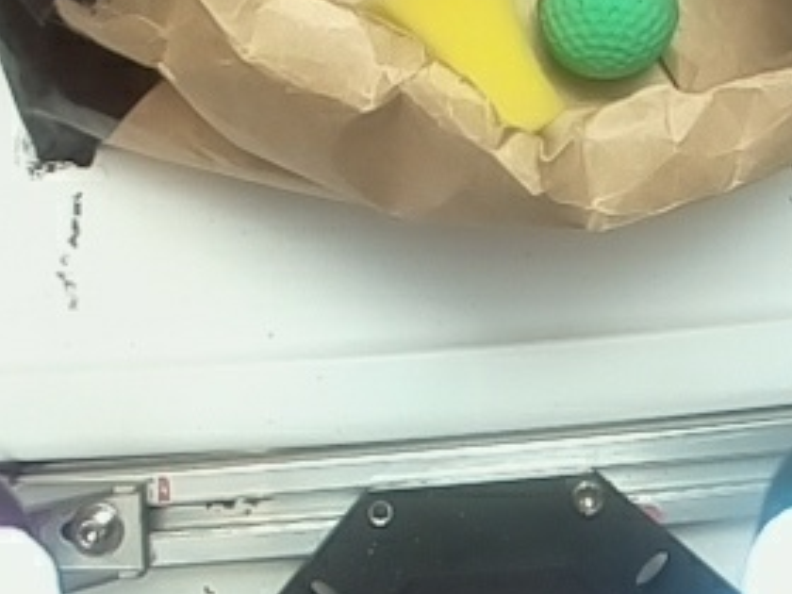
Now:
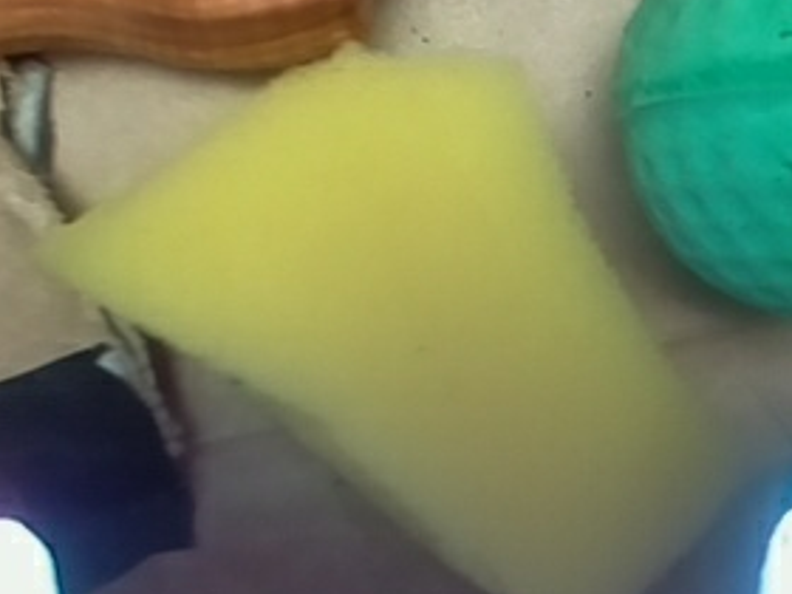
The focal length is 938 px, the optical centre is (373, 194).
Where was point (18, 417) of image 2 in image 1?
hidden
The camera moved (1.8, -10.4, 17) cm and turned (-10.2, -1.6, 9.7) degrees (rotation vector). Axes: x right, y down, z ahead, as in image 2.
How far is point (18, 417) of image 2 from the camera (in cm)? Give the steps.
In image 1: hidden, so can't triangulate
Estimated depth ≈ 10.3 cm
